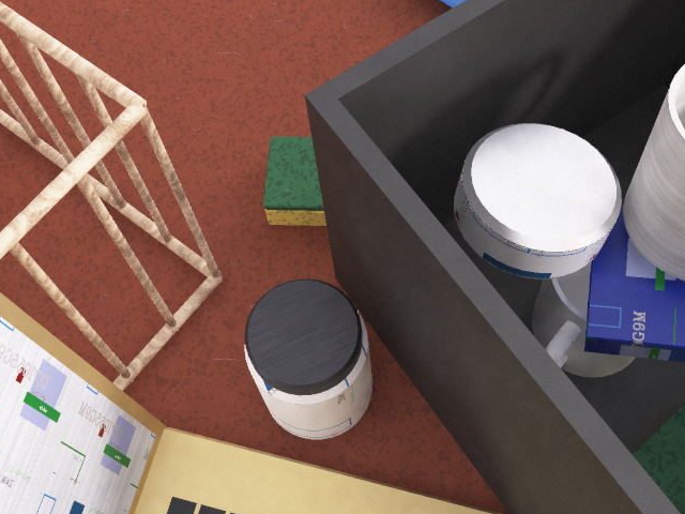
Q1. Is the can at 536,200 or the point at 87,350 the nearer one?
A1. the can at 536,200

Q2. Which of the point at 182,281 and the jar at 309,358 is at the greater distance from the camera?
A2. the point at 182,281

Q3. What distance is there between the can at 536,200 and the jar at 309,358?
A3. about 148 millimeters

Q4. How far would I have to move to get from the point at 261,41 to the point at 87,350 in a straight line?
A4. about 282 millimeters

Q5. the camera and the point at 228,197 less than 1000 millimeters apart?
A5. yes

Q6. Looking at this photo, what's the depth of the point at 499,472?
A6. about 524 millimeters

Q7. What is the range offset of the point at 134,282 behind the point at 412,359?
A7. about 86 millimeters

